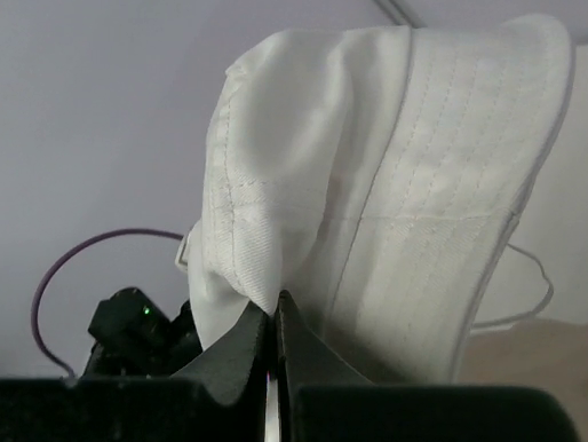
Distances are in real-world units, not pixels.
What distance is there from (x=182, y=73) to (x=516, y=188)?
75.6 cm

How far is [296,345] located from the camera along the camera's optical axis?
0.306ft

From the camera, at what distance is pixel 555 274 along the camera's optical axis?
1.802ft

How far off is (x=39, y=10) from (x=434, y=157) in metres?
0.76

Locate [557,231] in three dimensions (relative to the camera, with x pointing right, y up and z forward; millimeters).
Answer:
(336, -14, 577)

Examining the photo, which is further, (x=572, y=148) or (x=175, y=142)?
(x=175, y=142)

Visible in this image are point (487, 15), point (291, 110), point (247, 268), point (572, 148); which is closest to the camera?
point (247, 268)

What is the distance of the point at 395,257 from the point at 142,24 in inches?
29.61

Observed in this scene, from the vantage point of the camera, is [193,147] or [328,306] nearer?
[328,306]

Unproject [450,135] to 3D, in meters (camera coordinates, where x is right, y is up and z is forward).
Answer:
(0.051, 0.028, 0.148)

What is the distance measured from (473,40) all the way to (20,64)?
75.6cm

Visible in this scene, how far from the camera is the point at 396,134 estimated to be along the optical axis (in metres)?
0.15

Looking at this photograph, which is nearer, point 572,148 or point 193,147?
point 572,148

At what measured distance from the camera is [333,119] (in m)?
0.16

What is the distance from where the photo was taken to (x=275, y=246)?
5.32 inches

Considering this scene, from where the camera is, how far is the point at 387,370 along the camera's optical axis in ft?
0.47

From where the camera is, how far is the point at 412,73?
15.8cm

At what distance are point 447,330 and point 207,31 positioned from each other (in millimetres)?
782

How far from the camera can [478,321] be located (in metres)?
0.59

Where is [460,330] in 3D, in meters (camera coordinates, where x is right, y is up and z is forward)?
(0.051, -0.033, 0.136)

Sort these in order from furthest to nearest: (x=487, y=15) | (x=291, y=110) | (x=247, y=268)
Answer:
(x=487, y=15) > (x=291, y=110) > (x=247, y=268)

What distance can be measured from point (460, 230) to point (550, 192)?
22.13 inches

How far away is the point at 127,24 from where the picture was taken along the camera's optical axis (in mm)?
745
